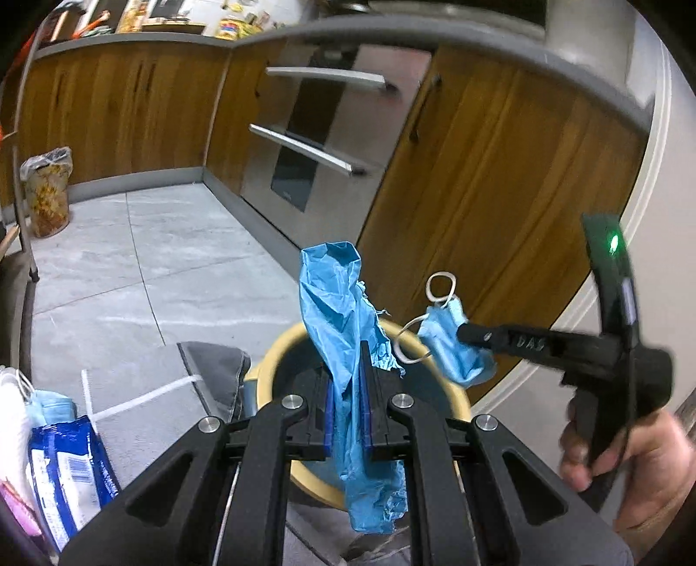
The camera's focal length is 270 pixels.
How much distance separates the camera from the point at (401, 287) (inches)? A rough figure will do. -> ~22 in.
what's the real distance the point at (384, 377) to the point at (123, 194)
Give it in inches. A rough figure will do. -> ~55 in.
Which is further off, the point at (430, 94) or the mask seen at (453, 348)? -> The point at (430, 94).
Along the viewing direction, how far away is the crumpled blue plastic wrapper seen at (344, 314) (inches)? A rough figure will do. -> ~5 in.
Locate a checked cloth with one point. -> I can't tell, because I don't see any checked cloth.
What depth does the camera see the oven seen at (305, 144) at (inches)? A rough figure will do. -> ~25 in.
